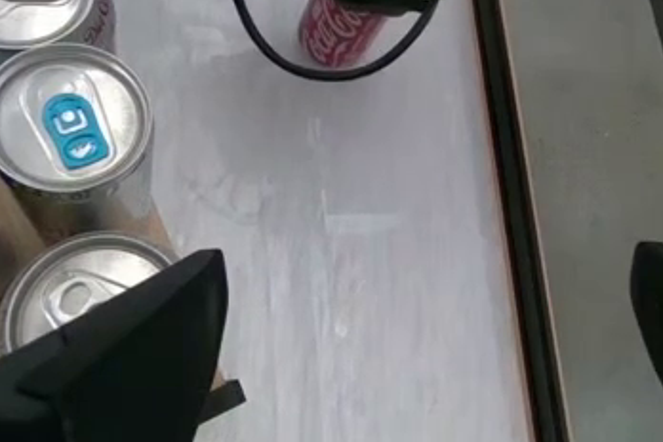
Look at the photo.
**Question:** Poking the silver can at column 63, row 111 so it drifts toward the red cola can at column 338, row 29: left or right side, as the camera sees it?
**Answer:** left

**Question:** If you spun the picture half a turn, which of the silver can at column 63, row 111 or the red cola can at column 338, row 29 would sit lower in the frame?
**Answer:** the red cola can

**Question:** If y counts upward from the bottom of the image, does min(y of the silver can at column 63, row 111, y of the red cola can at column 338, row 29) equal the y of the silver can at column 63, row 111?
**Answer:** yes

**Question:** Moving the center of a region of interest from the silver can at column 63, row 111 over to the red cola can at column 338, row 29, is the horizontal move to the right or left?
**Answer:** right

